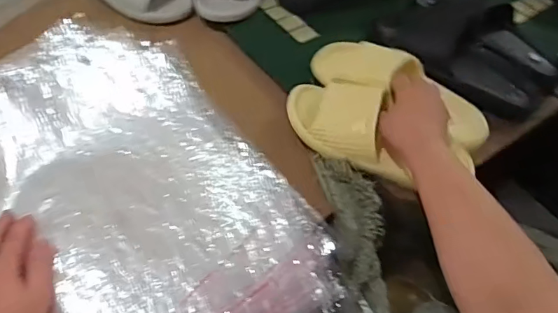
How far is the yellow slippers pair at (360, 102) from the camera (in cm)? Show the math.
Edges: (287, 95), (474, 166)
Actual size ≈ 26.3 cm
Size in pixels = √((474 - 287)² + (166 - 95)²) = 200 px
Focal length ≈ 460 px
Depth = focal length · actual size / size in pixels = 460 · 26.3 / 200 = 60.5 cm
